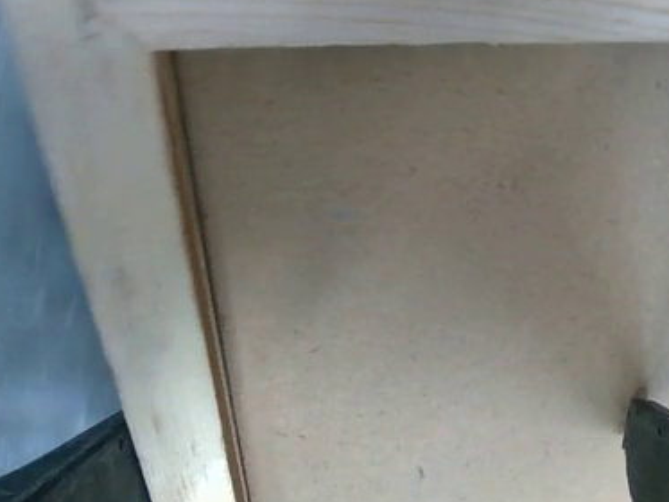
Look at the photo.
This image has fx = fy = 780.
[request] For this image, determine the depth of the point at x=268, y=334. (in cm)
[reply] 13.2 cm.
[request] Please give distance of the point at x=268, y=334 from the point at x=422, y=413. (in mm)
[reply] 33 mm.
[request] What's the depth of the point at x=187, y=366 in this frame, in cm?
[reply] 12.3 cm.
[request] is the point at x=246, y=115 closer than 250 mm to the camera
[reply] Yep.
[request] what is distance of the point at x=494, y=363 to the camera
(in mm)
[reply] 136 mm.
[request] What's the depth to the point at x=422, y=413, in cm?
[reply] 14.2 cm.
